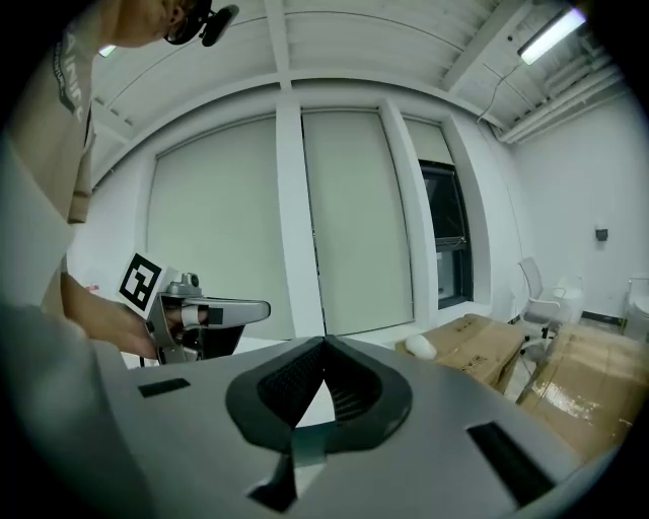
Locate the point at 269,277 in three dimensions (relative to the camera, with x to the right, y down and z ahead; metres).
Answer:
(-0.446, 0.139, 1.141)

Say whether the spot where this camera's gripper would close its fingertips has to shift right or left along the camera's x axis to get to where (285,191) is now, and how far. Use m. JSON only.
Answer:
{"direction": "left", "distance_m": 0.285}

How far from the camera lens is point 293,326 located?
1142mm

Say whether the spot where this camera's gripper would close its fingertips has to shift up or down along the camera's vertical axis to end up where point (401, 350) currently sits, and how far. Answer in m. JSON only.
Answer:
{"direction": "down", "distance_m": 0.450}

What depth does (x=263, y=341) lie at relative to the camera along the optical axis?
0.917 metres

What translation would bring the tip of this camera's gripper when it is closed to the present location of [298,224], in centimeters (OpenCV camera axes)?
(-18.3, -28.9, 90.5)

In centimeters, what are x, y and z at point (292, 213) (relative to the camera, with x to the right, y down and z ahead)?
(-23.4, -31.5, 101.0)

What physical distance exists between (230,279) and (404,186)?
65.30 inches

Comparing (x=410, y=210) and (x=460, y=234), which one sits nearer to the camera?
(x=410, y=210)

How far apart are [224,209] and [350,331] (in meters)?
1.472

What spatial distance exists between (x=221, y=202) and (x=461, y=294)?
2636mm

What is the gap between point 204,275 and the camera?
1.096 m

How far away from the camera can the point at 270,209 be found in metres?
1.155

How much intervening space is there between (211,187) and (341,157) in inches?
47.50

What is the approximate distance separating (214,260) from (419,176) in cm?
182.2

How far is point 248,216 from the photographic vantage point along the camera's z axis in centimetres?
114.3

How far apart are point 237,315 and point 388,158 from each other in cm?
164.7

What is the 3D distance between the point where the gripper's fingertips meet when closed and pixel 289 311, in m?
1.132

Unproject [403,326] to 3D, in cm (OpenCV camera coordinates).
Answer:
(64.1, 56.8, 114.9)

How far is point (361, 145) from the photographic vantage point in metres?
1.230

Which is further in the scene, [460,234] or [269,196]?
[460,234]

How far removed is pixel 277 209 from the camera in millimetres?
1157

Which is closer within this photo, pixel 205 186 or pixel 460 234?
pixel 205 186

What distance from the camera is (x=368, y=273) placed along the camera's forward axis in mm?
1198

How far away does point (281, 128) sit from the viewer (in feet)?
3.307
